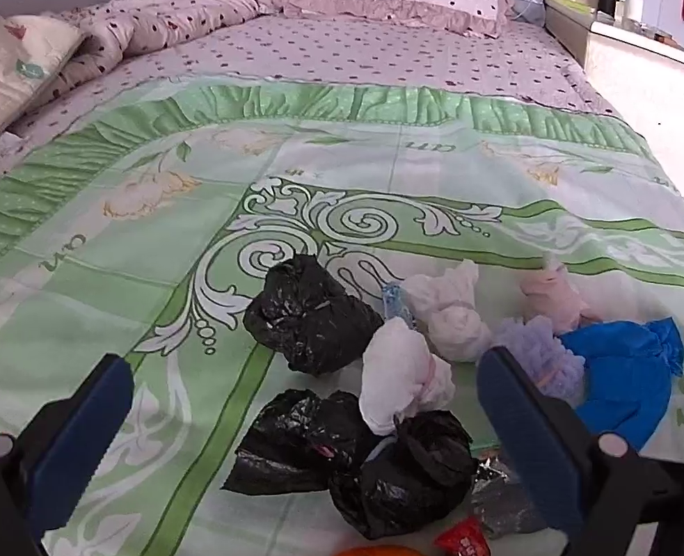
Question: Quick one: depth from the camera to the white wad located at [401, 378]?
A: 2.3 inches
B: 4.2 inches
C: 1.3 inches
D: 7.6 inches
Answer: D

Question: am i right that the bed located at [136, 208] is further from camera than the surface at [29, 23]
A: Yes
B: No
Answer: B

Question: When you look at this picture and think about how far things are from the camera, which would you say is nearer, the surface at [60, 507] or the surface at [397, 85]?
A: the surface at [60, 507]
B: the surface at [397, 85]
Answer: A

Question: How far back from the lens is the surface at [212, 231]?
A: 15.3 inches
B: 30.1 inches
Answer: A

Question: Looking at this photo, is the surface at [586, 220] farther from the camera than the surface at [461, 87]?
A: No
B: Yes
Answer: A

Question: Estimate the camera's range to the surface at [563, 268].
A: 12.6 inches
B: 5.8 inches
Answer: A

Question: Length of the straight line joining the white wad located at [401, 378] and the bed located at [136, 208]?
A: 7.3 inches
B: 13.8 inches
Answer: B

